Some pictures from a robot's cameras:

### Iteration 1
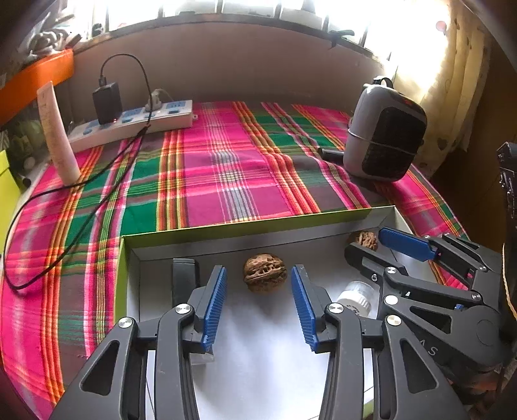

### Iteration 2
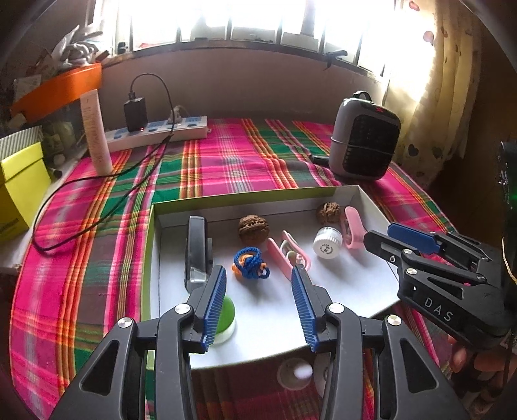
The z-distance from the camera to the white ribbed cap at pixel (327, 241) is 17.5 cm.
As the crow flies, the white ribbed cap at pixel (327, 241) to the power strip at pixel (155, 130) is 36.4 cm.
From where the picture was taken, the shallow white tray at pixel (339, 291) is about 16.6 cm away.
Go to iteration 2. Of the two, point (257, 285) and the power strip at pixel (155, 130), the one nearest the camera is point (257, 285).
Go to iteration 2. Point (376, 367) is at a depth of 5.3 cm.
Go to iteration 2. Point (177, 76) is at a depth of 39.7 cm.
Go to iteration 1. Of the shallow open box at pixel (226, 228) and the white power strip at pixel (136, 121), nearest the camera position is the shallow open box.
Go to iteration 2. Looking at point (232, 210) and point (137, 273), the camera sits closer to point (137, 273).
